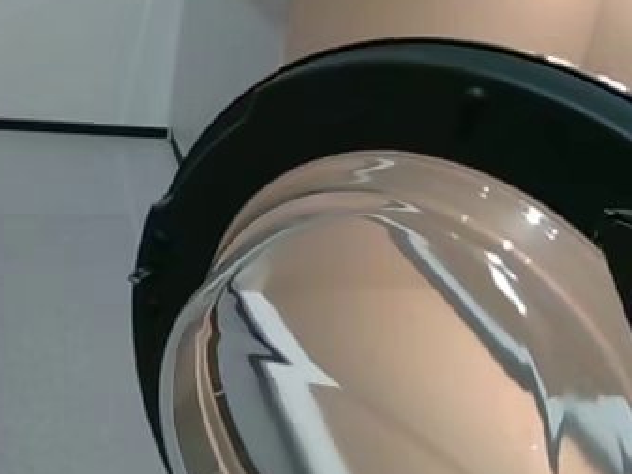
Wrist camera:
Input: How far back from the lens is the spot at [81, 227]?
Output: Roughly 48.5 in
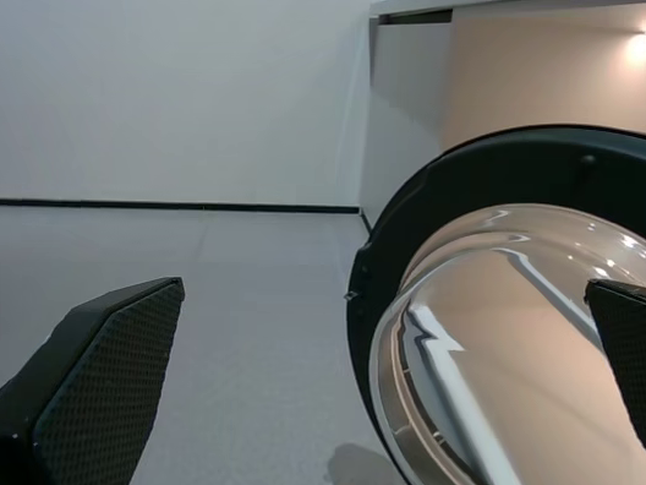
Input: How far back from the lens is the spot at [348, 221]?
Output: Roughly 63.4 in
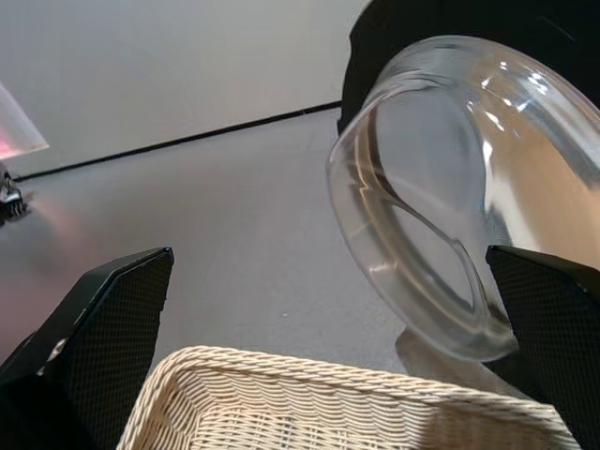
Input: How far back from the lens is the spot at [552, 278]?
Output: Roughly 3.1 in
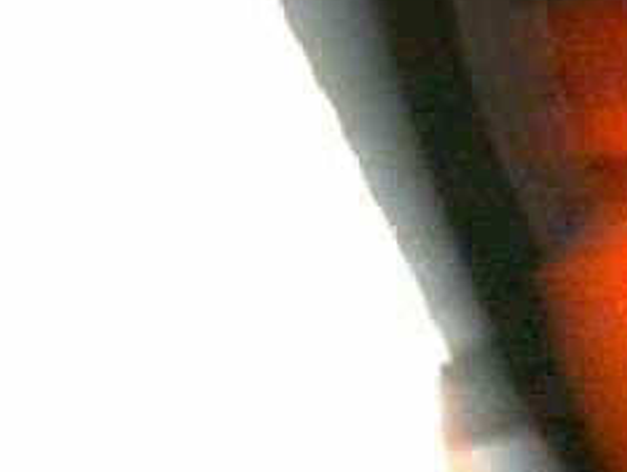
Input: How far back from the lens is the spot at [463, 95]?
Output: Roughly 6.7 in
